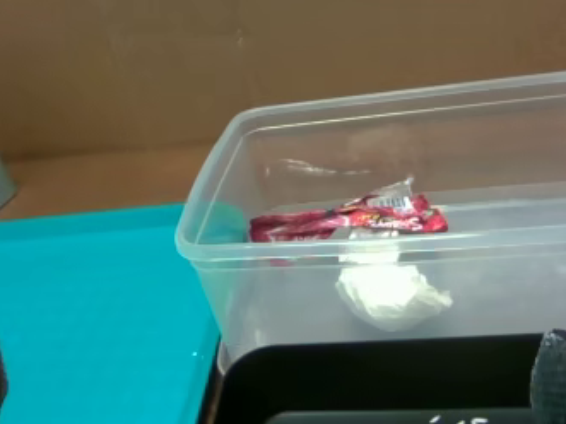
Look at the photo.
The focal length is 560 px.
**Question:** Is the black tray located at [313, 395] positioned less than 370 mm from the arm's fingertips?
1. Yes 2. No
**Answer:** 1. Yes

